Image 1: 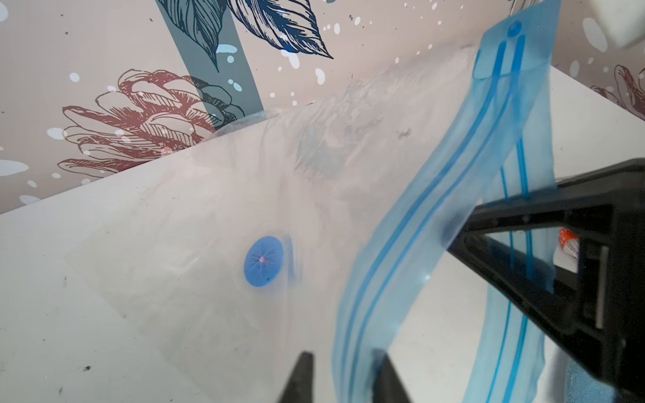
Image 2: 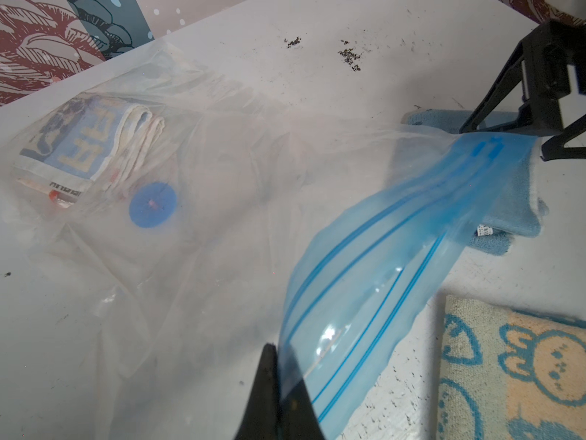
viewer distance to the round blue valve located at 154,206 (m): 0.28
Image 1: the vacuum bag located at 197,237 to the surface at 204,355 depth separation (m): 0.08
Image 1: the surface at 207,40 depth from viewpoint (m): 0.42
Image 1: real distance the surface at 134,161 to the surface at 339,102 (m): 0.35
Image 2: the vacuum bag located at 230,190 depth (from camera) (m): 0.29
